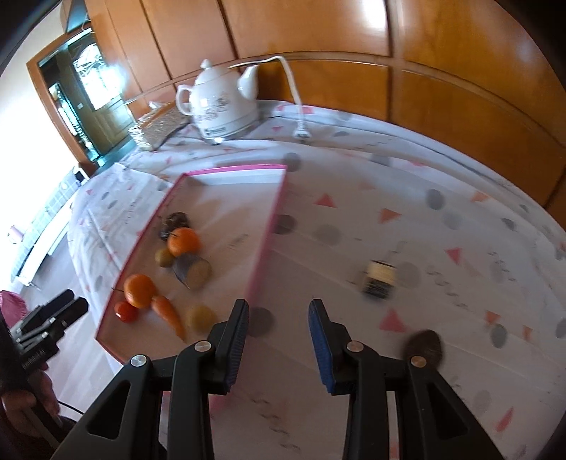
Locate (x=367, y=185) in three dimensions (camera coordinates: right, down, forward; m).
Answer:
(0.124, -0.086, 0.278)

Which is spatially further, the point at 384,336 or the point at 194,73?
the point at 194,73

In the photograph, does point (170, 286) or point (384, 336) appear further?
point (170, 286)

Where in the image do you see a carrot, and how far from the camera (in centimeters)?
[168,312], 20.4 centimeters

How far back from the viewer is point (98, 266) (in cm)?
29.8

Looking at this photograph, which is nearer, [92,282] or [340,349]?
[340,349]

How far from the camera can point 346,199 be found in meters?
0.271

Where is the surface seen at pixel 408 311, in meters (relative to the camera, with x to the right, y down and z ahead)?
(0.129, 0.063, 0.182)

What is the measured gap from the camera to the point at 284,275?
22.6cm

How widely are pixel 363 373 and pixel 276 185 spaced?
0.898 feet

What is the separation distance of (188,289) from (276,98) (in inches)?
18.45

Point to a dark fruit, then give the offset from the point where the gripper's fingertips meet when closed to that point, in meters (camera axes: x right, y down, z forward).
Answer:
(424, 348), offset (0.125, 0.050, 0.013)

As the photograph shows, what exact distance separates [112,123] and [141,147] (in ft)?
12.481

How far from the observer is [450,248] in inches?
8.13

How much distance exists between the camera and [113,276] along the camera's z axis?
0.894 feet

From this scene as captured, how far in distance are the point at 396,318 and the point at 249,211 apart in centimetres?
21.7

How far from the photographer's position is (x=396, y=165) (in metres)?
0.259

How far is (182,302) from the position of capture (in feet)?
0.737

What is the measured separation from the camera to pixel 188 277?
0.712ft
